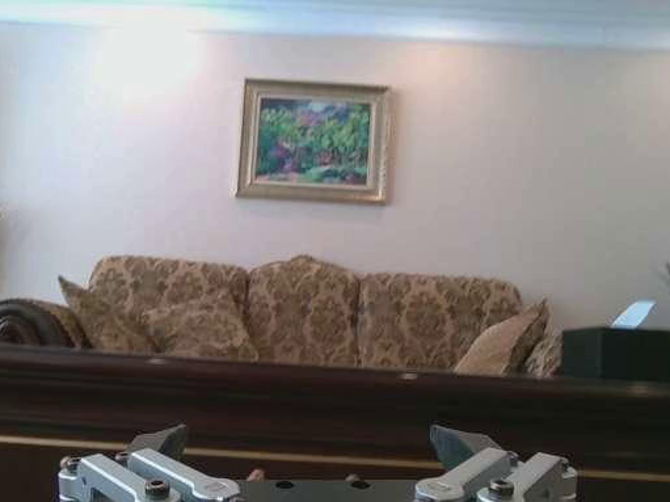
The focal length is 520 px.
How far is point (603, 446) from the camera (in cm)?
57.9
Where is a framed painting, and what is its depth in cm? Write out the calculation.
Pixel: (312, 140)
Endpoints: (240, 137), (388, 145)
Apparent span = √((388 − 240)² + (145 − 137)²) = 148 px
Physical span ≈ 81.3 cm
Depth = focal length × physical span / apparent span = 520 × 81.3 / 148 = 285.6 cm
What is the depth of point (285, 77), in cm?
285.7
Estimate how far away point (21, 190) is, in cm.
282.6
